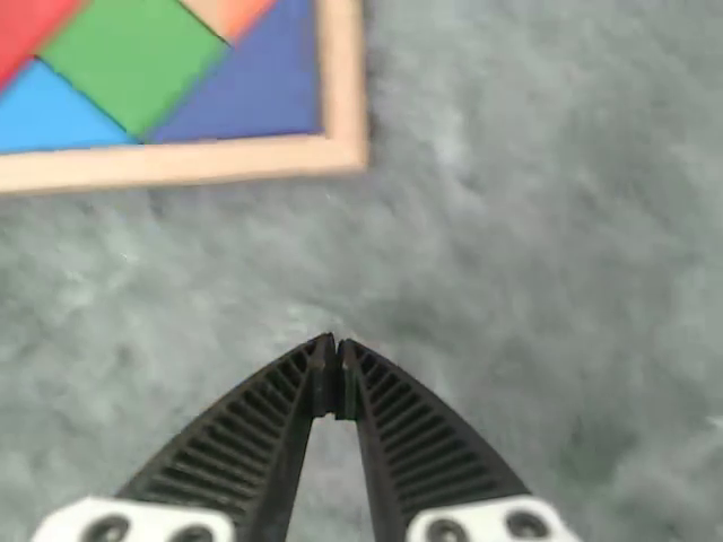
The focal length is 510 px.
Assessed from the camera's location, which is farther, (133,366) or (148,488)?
(133,366)

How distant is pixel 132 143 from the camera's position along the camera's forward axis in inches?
5.62

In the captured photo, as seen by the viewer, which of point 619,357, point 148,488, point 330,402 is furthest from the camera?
point 619,357

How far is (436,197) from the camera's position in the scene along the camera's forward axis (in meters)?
0.16

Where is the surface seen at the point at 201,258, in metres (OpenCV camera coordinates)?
(-0.046, -0.002, 0.153)

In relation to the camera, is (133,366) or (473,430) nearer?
(473,430)

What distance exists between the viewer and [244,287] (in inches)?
6.08

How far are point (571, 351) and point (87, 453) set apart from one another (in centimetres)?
15.0

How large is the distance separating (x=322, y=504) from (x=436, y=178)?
106 mm

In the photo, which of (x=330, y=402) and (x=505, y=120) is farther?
(x=505, y=120)

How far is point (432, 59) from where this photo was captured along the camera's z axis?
0.16 meters

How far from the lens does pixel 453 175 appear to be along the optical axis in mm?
159

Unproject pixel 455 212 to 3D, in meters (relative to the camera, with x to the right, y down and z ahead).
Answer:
(0.031, -0.016, 0.159)

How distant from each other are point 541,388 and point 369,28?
0.12m

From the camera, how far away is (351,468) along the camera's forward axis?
158 mm

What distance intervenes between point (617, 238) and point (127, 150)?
15.0cm

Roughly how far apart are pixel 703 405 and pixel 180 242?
17.4 cm

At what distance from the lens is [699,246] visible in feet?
0.55

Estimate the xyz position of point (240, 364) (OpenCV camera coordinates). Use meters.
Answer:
(-0.035, 0.030, 0.155)

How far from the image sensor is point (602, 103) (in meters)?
0.16

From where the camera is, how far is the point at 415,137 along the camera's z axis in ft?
0.52

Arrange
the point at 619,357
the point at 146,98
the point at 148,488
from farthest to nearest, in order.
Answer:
the point at 619,357, the point at 146,98, the point at 148,488
